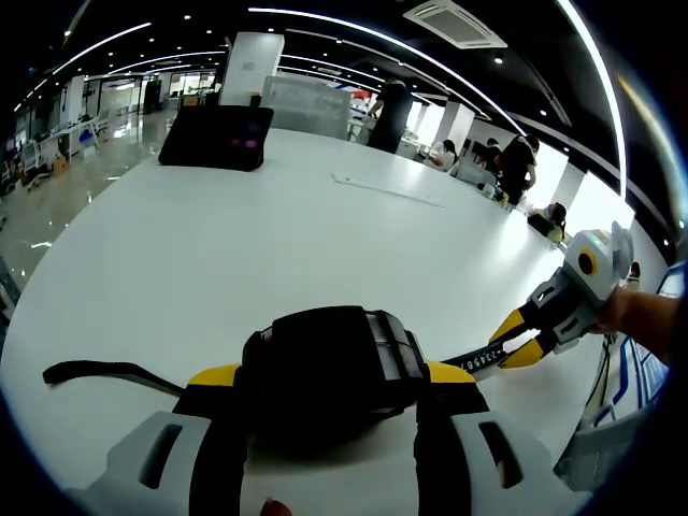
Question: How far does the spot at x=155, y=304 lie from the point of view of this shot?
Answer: Roughly 5.7 in.

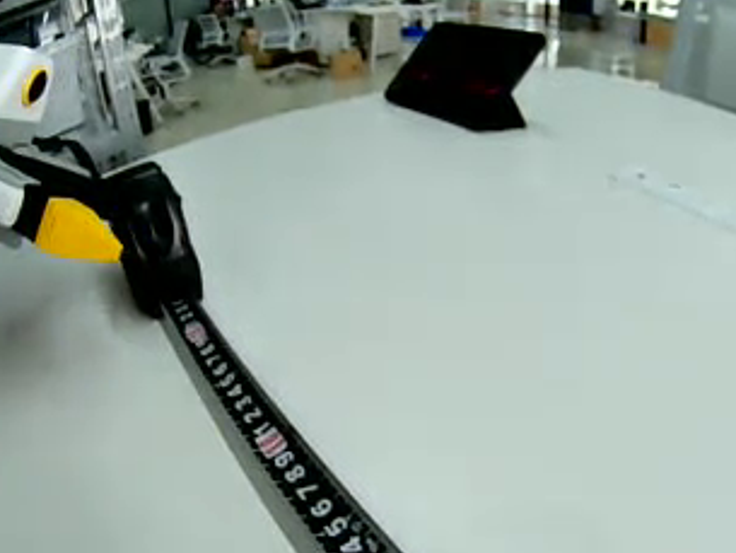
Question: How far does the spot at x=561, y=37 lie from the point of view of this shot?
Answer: Roughly 179.4 in.

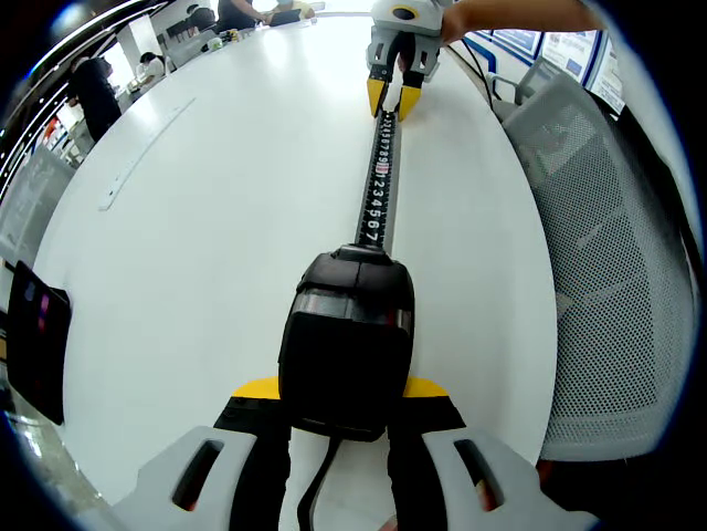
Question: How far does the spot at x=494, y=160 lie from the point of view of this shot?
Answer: Roughly 8.7 in.

